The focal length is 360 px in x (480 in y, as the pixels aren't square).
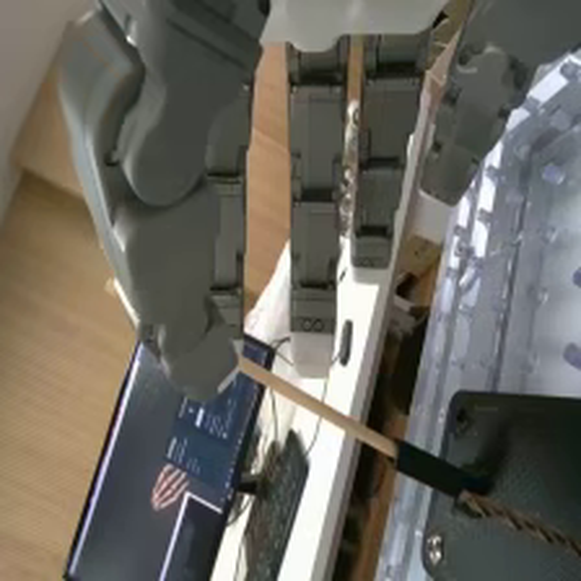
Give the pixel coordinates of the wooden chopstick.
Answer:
(317, 408)

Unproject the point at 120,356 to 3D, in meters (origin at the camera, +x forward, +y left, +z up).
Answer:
(2.439, 1.198, -0.353)

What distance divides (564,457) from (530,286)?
8.3 centimetres

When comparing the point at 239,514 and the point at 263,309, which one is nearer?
the point at 263,309

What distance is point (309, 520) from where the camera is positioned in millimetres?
557

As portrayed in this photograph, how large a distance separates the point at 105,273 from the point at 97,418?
2.446ft

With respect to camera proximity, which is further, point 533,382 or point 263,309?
point 263,309

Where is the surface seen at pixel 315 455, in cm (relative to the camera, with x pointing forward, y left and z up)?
(62.1, -3.6, -22.0)

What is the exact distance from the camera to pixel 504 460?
0.148 meters

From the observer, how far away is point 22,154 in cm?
228.5

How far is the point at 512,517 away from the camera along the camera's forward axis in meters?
0.081

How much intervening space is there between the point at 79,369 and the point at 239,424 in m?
2.024

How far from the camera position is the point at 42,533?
2.240 m

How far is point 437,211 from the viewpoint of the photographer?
64.6 cm

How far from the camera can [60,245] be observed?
243.5 cm

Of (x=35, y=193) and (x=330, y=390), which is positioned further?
(x=35, y=193)

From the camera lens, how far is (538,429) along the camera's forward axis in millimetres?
136

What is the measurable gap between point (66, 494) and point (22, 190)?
1574mm
